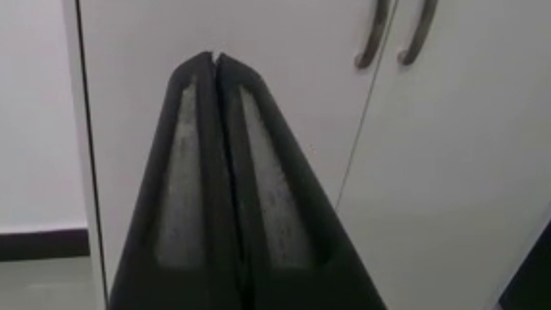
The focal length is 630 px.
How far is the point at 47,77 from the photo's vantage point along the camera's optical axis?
72.1cm

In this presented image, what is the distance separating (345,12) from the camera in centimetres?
43.8

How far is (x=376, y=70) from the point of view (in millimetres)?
488

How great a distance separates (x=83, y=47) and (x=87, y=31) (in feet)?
0.04

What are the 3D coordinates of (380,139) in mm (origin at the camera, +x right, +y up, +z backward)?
(83, 14, -547)

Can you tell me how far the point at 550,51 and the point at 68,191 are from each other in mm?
627

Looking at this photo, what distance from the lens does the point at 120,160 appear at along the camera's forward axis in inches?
18.84

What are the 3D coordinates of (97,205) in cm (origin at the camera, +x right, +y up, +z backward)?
(-14.8, -4.2, -51.1)

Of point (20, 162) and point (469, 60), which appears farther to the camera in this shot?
point (20, 162)

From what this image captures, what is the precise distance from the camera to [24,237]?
2.983ft

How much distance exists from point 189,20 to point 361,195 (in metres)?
0.26

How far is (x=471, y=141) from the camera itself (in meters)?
0.58

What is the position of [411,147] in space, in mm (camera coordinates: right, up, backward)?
(110, 8, -564)

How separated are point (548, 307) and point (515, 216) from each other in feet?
1.01

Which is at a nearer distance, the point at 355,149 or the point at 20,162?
the point at 355,149

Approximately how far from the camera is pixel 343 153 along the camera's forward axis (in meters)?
0.55

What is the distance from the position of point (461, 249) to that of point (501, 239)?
0.04m

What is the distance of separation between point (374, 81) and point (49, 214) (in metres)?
0.59

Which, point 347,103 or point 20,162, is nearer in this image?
point 347,103

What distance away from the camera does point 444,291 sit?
76.4 cm

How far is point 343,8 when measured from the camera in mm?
434
